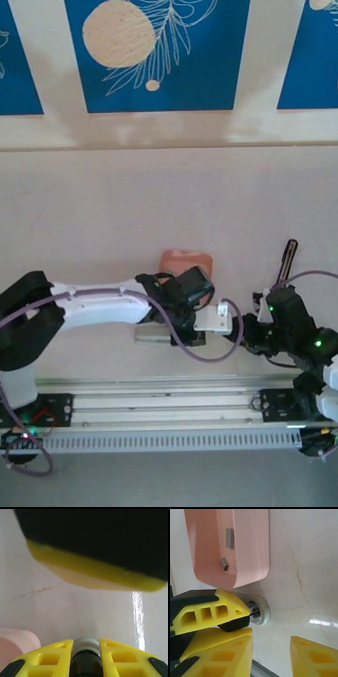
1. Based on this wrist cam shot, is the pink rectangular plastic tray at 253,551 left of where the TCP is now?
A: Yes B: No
A
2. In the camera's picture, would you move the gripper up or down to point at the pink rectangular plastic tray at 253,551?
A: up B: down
A
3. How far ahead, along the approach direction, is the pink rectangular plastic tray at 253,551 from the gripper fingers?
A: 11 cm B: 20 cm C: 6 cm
C
